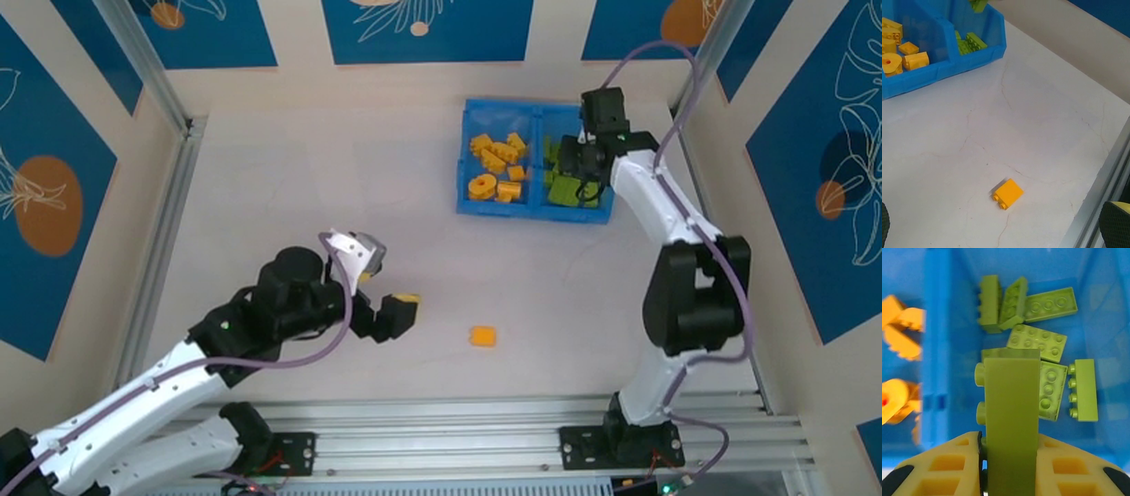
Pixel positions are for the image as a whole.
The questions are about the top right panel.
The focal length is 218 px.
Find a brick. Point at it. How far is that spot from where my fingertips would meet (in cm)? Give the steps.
Where the fingertips would meet: at (993, 213), depth ~ 9.4 cm
Brick: at (1007, 194), depth ~ 33.6 cm
Ahead = object depth - fingertip depth = 33.6 - 9.4 = 24.2 cm
Right of the fingertips ~ 2.7 cm
Down from the fingertips ~ 6.1 cm
Total distance = sqrt(ahead**2 + right**2 + down**2) = sqrt(24.2**2 + 2.7**2 + 6.1**2) = 25.1 cm
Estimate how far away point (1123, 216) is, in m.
0.08
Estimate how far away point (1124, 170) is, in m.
0.46
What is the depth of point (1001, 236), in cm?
31.1
